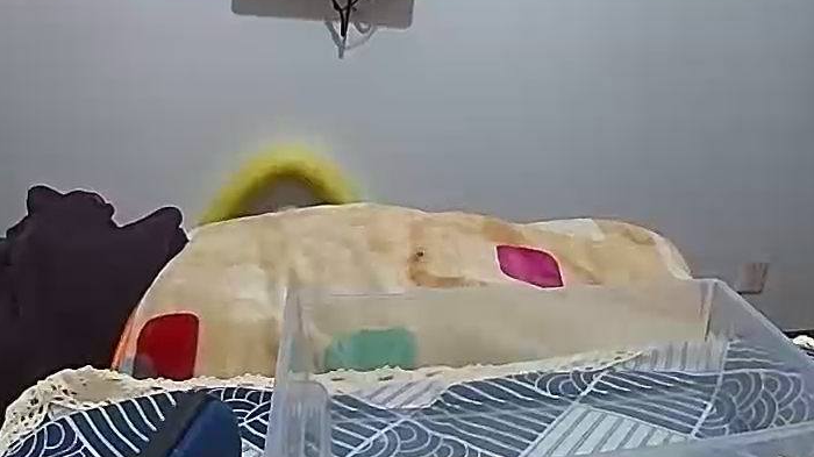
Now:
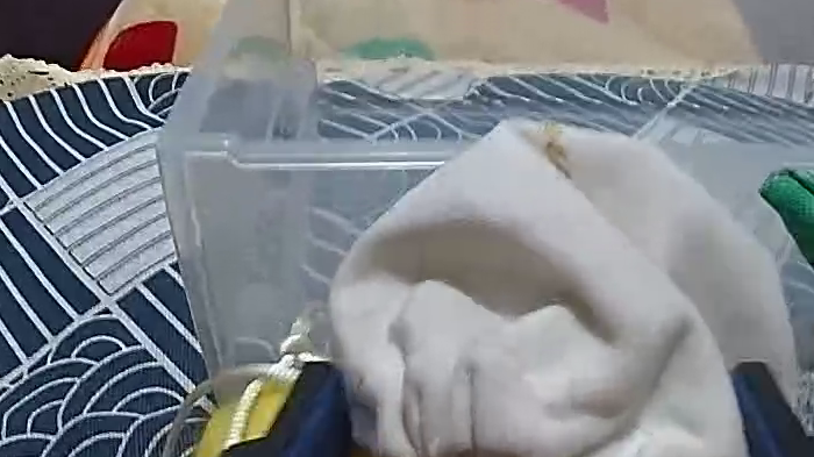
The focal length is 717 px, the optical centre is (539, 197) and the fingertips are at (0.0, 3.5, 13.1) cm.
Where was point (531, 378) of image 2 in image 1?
out of view
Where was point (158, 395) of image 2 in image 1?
out of view
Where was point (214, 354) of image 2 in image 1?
out of view
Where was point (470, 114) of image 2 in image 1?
[436, 417]
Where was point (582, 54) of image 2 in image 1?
[538, 329]
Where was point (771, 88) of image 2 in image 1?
[668, 364]
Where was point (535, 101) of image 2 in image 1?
[482, 403]
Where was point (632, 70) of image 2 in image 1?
[561, 364]
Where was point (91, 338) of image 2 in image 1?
out of view
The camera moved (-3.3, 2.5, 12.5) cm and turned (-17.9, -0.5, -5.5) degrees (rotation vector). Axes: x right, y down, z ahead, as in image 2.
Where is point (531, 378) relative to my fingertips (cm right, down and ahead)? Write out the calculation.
Match in image 1: out of view, so can't triangulate
Depth ≈ 8.8 cm
Right of the camera = (x − centre x) × depth ÷ focal length = (531 − 539) × 8.8 ÷ 717 = -0.1 cm
Down from the camera = (y − centre y) × depth ÷ focal length = (378 − 197) × 8.8 ÷ 717 = 2.2 cm
From the fingertips = (right, down, depth) − fingertips = (-0.1, 2.2, 8.8) − (0.0, 3.5, 13.1) = (-0.1, -1.3, -4.3) cm
Between the fingers? no
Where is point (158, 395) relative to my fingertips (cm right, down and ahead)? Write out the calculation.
Match in image 1: out of view, so can't triangulate
Depth ≈ 15.4 cm
Right of the camera ≈ -9.4 cm
Down from the camera ≈ 4.9 cm
From the fingertips = (right, down, depth) − fingertips = (-9.4, 4.9, 15.4) − (0.0, 3.5, 13.1) = (-9.4, 1.4, 2.3) cm
Between the fingers? no
